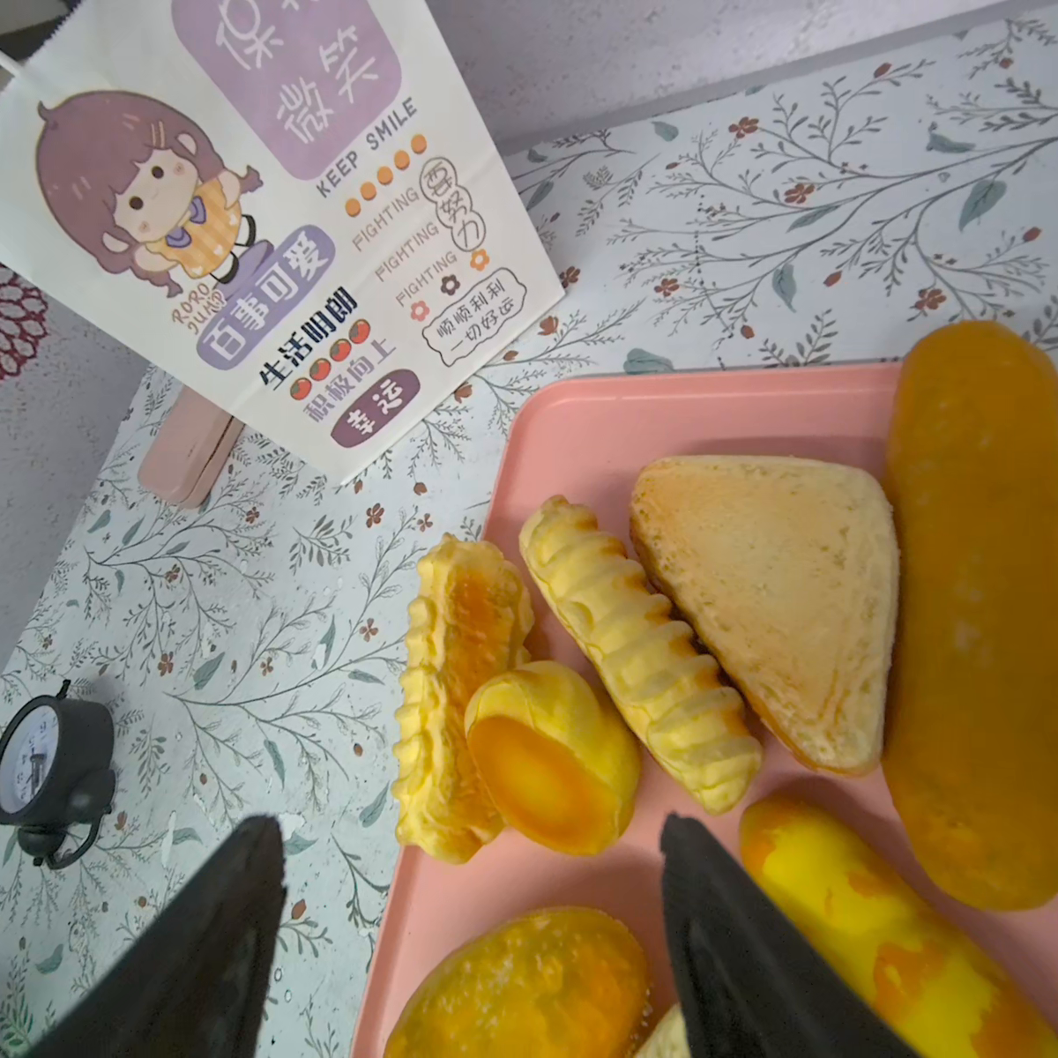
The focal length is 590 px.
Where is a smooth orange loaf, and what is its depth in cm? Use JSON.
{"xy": [1003, 685], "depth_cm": 19.0}
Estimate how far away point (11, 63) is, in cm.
25.8
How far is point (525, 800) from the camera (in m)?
0.258
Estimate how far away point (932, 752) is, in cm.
19.6
